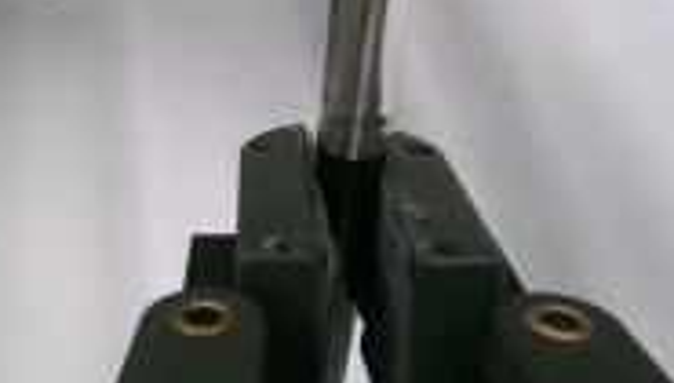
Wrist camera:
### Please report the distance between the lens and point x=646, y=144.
22.3 cm

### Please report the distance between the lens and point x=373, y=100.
9.2 cm

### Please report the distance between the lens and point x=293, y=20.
25.8 cm

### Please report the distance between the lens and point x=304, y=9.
26.1 cm

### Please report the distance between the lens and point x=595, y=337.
7.2 cm

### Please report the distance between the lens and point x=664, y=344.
19.3 cm

